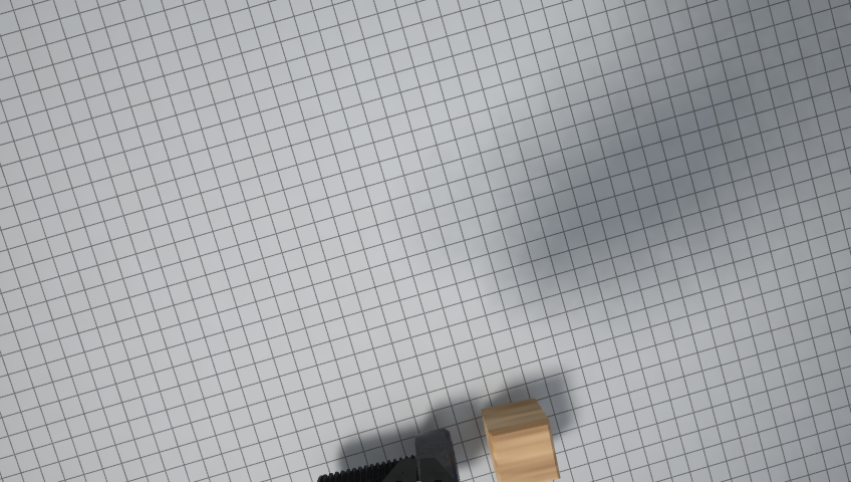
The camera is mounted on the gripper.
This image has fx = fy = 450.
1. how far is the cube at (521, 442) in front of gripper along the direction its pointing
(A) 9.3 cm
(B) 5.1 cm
B
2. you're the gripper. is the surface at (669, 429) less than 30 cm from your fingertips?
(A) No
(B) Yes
B
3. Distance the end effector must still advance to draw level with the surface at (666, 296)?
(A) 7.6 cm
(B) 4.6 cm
A
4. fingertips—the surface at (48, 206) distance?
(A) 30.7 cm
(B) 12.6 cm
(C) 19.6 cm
C
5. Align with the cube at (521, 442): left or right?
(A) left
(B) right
B
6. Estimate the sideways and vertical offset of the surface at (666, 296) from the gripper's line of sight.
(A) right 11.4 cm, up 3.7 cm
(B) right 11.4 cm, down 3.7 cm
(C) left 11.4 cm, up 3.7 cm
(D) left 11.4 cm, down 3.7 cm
A
